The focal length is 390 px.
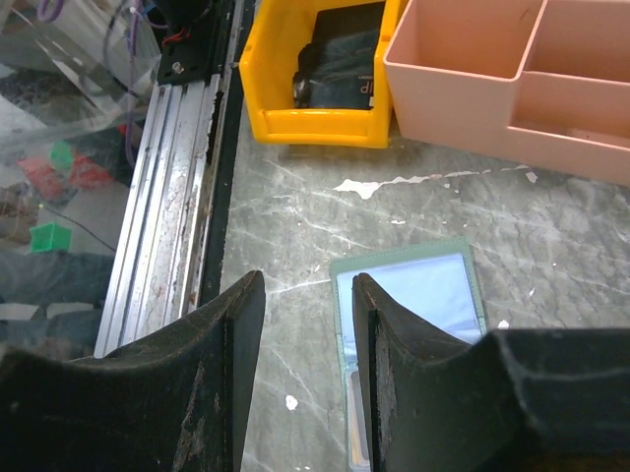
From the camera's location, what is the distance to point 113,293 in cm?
36.8

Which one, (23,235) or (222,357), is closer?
(222,357)

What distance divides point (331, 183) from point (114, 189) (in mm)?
259

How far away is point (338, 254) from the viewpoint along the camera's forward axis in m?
0.312

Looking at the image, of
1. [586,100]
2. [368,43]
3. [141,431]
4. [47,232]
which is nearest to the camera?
[141,431]

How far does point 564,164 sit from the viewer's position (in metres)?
0.269

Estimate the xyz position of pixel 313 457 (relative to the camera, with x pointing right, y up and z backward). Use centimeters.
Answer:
(-0.6, -15.6, -26.7)

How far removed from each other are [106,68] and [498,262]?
21.14 inches

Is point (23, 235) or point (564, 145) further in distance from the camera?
point (23, 235)

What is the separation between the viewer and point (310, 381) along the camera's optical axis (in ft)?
0.936

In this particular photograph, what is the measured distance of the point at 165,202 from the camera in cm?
38.8

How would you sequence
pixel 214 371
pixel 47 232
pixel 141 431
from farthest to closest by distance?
1. pixel 47 232
2. pixel 214 371
3. pixel 141 431

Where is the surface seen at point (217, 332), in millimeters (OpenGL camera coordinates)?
(-25, -23, -90)

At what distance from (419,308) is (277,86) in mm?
226

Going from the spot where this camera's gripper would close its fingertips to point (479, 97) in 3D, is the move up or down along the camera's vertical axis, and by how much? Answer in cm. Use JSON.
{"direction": "up", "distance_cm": 10.2}

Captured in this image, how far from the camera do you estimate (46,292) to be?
1.377ft

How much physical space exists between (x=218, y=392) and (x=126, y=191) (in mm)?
409

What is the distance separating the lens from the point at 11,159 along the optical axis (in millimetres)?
513

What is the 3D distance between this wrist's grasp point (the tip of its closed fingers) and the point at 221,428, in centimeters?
7.7

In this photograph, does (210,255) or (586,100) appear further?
(210,255)

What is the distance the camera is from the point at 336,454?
0.863ft

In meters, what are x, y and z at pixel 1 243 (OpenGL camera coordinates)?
(-0.391, -0.012, -0.467)

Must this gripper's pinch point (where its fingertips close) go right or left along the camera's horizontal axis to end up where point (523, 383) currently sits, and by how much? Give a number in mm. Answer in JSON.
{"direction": "right", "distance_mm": 20}

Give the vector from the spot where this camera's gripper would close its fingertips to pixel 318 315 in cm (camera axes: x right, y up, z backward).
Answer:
(0.0, -4.7, -15.0)

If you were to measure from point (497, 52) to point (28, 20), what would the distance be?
0.732m

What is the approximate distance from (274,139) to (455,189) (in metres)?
0.155

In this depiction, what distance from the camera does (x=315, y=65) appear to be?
1.196ft
